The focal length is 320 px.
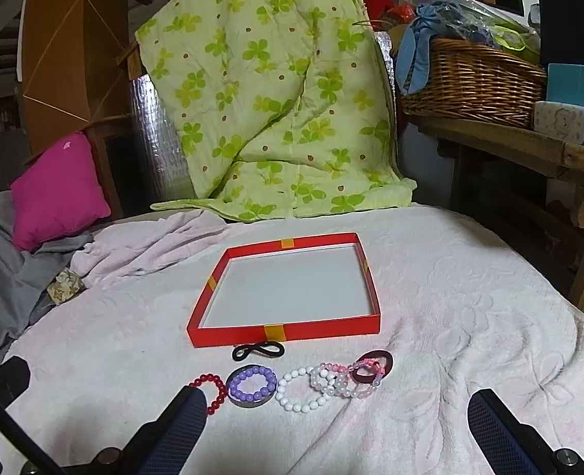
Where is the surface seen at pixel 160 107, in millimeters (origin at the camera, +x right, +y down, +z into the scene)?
(-537, -541, 1121)

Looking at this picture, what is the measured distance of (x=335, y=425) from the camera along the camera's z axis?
268 mm

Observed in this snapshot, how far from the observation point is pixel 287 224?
80.9 cm

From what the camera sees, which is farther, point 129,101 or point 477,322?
point 129,101

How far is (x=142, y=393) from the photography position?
352 mm

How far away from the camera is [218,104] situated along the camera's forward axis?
3.416ft

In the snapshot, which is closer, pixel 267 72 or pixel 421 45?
pixel 421 45

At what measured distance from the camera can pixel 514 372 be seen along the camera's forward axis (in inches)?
10.89

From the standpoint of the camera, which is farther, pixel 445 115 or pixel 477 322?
pixel 445 115

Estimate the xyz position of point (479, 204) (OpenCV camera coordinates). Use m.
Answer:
(0.716, -0.156, 1.072)

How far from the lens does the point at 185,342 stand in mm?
440

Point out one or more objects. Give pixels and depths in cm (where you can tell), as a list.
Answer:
- wicker basket (474,75): 61.2 cm
- dark red ring (371,369)
- black hair tie (257,349)
- shallow red box (286,331): 39.4 cm
- metal bangle (252,385)
- white bead bracelet (301,388)

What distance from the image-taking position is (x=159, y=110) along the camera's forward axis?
1126 mm

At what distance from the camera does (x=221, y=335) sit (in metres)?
0.404

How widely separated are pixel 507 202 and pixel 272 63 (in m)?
0.900

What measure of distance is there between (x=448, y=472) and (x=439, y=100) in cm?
79.6

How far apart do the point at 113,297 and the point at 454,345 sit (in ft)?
2.241

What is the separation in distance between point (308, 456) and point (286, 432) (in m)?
0.038
